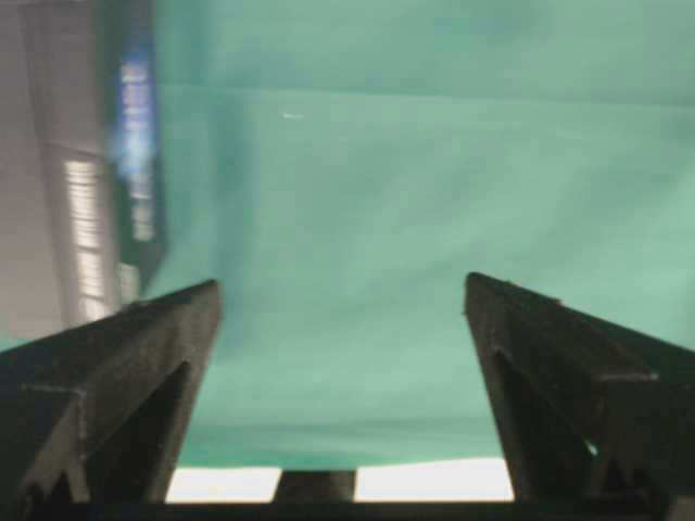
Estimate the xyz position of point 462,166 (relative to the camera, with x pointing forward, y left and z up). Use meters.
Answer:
(0.363, -0.061, 0.053)

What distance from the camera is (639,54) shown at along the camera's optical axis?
337 mm

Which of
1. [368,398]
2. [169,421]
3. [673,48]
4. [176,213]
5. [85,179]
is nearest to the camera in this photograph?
[169,421]

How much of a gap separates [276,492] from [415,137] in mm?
247

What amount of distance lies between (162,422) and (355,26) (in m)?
0.25

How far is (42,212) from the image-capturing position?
0.28 m

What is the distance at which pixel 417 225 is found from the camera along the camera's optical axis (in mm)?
377

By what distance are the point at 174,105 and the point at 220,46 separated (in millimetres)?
38

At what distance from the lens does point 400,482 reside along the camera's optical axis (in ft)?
1.48

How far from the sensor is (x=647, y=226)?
0.37 m

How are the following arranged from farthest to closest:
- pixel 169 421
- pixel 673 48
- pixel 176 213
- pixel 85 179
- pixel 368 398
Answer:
1. pixel 368 398
2. pixel 176 213
3. pixel 673 48
4. pixel 85 179
5. pixel 169 421

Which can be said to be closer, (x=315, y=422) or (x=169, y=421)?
(x=169, y=421)

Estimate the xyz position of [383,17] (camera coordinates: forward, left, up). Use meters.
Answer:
(0.332, -0.019, 0.119)

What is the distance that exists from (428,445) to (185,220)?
202mm

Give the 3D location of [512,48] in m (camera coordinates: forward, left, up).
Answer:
(0.337, -0.081, 0.106)

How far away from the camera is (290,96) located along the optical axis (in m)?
0.35

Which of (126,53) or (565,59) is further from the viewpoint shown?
(565,59)

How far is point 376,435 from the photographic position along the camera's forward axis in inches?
17.18

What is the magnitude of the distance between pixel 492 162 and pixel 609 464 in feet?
0.92

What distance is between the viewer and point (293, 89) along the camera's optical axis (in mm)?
347

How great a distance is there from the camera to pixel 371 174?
0.36 metres

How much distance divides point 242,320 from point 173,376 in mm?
270

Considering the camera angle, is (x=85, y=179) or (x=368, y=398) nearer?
(x=85, y=179)
